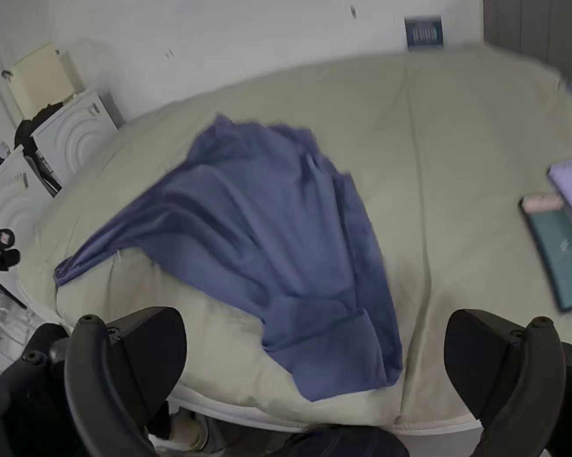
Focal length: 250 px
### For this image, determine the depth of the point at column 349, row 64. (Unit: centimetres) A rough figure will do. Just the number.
72

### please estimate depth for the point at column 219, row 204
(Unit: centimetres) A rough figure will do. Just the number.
40

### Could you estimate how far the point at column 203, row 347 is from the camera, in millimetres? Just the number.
262

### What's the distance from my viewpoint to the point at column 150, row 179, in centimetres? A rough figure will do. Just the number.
57

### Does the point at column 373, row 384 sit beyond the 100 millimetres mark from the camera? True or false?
true

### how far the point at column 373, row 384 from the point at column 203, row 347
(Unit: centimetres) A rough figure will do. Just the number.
19

